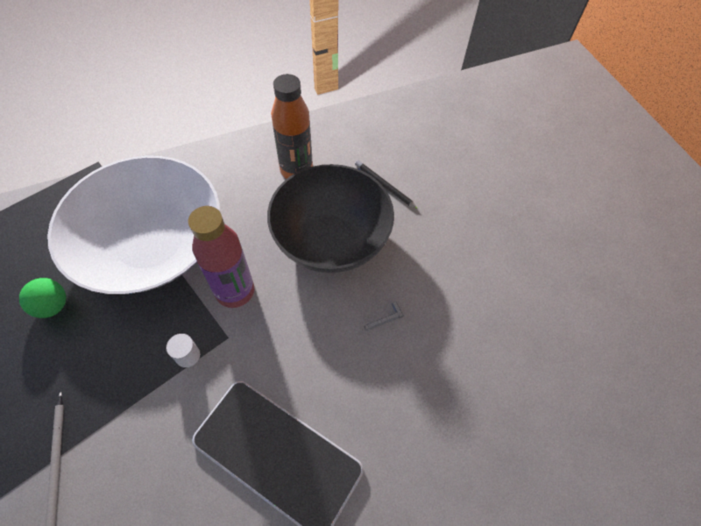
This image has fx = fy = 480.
From the lens, the phone seen at column 279, row 457 is about 461mm away.
The image puts the bowl seen at column 330, row 217 at a depth of 604mm.
Measured in 3D, the distance from the surface at column 201, row 182 to the cylinder seen at column 183, row 350 is 208mm.
The distance between the camera and the surface at column 275, row 418 comes out to 479mm.
The camera is separated from the ball seen at column 42, row 298 by 503mm.
